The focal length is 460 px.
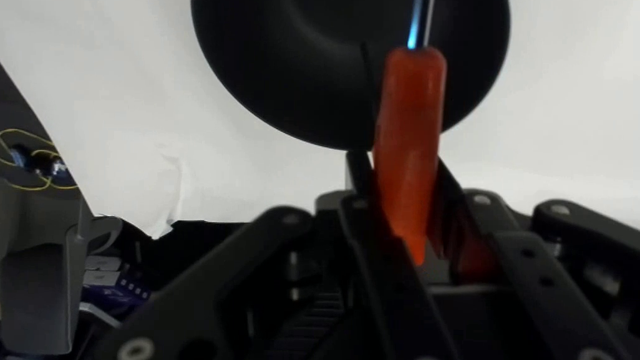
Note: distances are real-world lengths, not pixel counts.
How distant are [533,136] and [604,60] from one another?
7.3 centimetres

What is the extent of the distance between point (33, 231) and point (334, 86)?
1.986ft

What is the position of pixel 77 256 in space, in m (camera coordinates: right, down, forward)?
(-0.344, 0.109, 0.668)

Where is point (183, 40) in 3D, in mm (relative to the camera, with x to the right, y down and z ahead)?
(-99, -102, 333)

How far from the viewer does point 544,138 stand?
34.1 centimetres

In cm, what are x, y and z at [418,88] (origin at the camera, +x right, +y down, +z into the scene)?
(2.8, -2.6, 12.9)

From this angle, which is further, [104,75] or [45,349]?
[45,349]

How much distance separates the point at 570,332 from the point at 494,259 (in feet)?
0.09

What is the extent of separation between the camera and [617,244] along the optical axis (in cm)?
10.5

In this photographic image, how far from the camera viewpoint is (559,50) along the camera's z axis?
290 millimetres

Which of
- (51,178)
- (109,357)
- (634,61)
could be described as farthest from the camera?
(51,178)

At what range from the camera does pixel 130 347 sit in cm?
7.9

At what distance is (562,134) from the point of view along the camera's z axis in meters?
0.33

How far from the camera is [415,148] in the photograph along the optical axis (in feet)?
0.44

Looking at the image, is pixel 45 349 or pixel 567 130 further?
pixel 45 349

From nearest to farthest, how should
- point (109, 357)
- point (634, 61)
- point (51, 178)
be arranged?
1. point (109, 357)
2. point (634, 61)
3. point (51, 178)

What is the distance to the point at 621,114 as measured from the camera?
1.023 ft

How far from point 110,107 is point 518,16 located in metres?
0.32

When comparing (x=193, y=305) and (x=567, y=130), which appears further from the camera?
(x=567, y=130)

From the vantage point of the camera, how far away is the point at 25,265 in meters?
0.68

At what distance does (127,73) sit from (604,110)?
0.35 metres

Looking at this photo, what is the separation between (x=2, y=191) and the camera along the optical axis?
74.2 centimetres

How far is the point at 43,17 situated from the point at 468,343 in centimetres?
35.1
